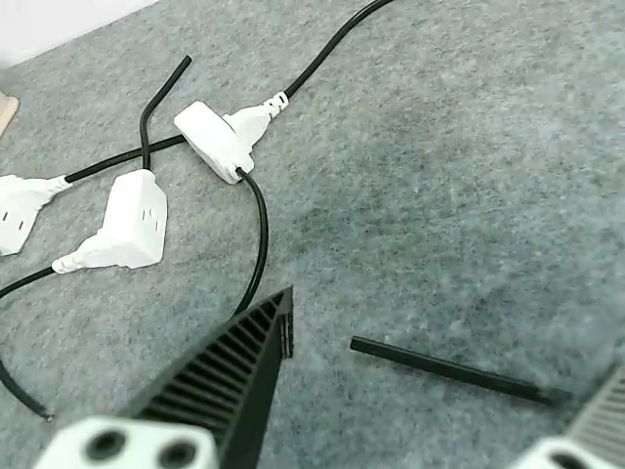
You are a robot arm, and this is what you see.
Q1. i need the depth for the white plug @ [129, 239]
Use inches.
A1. 8.6 in.

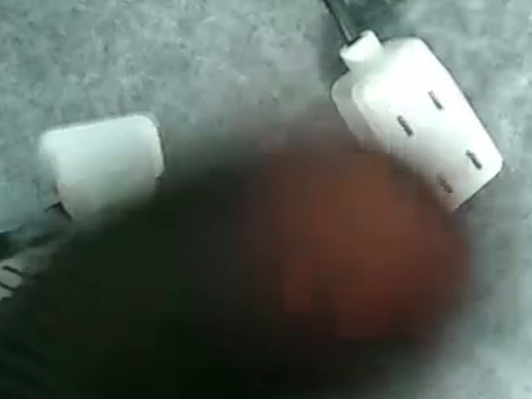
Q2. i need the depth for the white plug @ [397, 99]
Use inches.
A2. 8.2 in.

